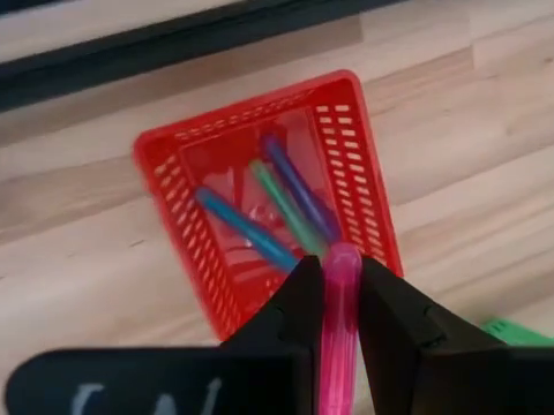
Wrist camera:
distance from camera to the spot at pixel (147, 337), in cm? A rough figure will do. 27 cm.
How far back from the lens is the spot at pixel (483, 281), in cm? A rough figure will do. 31 cm.
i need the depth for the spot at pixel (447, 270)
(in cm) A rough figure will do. 30 cm.
